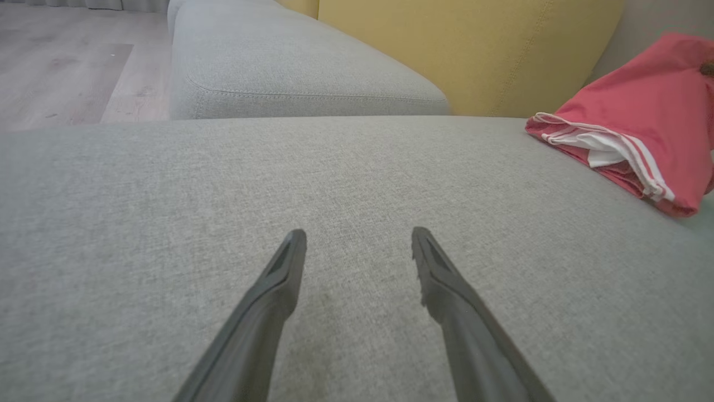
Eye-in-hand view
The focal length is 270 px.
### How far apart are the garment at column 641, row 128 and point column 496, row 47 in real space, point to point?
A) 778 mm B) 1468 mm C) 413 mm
C)

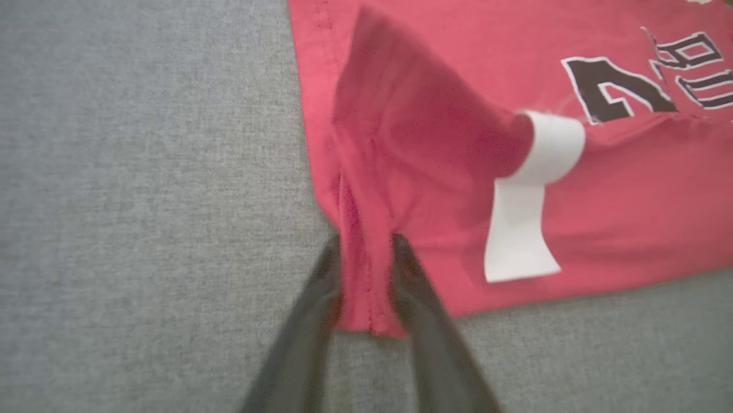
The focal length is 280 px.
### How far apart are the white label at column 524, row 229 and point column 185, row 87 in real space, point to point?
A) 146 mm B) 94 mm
A)

